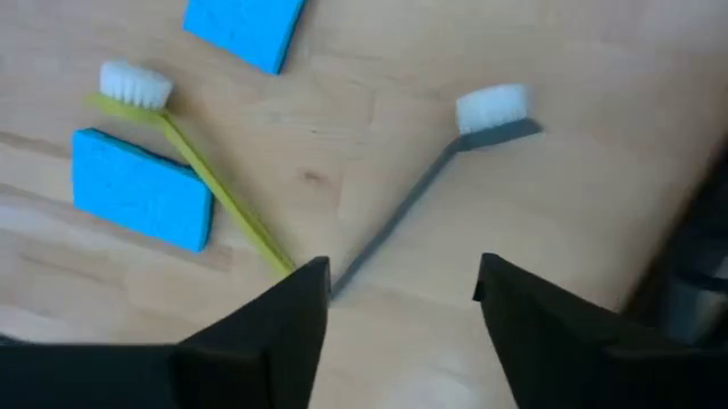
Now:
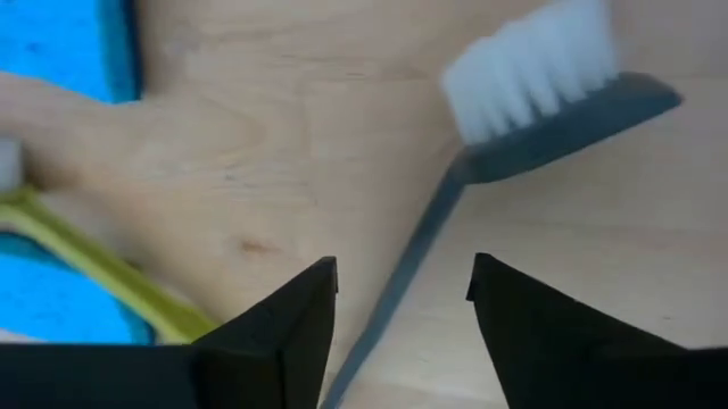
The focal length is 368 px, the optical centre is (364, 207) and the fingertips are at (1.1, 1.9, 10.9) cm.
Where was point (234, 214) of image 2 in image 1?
[308, 153]
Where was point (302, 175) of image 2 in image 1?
[358, 138]
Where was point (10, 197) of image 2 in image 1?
[160, 113]
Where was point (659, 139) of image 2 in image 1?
[538, 149]
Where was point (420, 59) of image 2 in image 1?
[445, 90]
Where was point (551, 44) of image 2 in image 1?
[504, 99]
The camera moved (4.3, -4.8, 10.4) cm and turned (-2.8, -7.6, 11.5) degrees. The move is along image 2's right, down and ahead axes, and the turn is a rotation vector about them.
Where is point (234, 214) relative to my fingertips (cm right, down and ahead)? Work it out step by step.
Same point in image 1: (308, 153)
Lens distortion: small
Corrected for the turn = (308, 153) rotated by (2.8, 7.6, -11.5) degrees = (345, 143)
Parallax in x = 345 - 234 = 111 px
Pixels from centre = 345 - 364 = -19 px
Depth = (focal length × move right - pixels from centre × move ahead) / parallax = (368 × 4.3 - (-19) × 10.4) / 111 = (1582.4 - (-197.6)) / 111 = 1780 / 111 = 16.0 cm
Right of the camera = (x - centre x) × depth / focal length = (234 - 364) × 16.0 / 368 = -5.7 cm
Down from the camera = (y - centre y) × depth / focal length = (214 - 207) × 16.0 / 368 = 0.3 cm
Offset = (right, down, depth) - fingertips = (-5.7, 0.3, 16.0) - (1.1, 1.9, 10.9) = (-6.8, -1.6, 5.1) cm
Between the fingers? no
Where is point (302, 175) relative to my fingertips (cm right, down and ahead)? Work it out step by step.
Same point in image 1: (358, 138)
Lens distortion: small
Corrected for the turn = (358, 138) rotated by (2.8, 7.6, -11.5) degrees = (391, 117)
Parallax in x = 391 - 302 = 89 px
Pixels from centre = 391 - 364 = 27 px
Depth = (focal length × move right - pixels from centre × move ahead) / parallax = (368 × 4.3 - 27 × 10.4) / 89 = (1582.4 - 280.8) / 89 = 1301.6 / 89 = 14.6 cm
Right of the camera = (x - centre x) × depth / focal length = (302 - 364) × 14.6 / 368 = -2.5 cm
Down from the camera = (y - centre y) × depth / focal length = (175 - 207) × 14.6 / 368 = -1.3 cm
Offset = (right, down, depth) - fingertips = (-2.5, -1.3, 14.6) - (1.1, 1.9, 10.9) = (-3.6, -3.2, 3.7) cm
Between the fingers? no
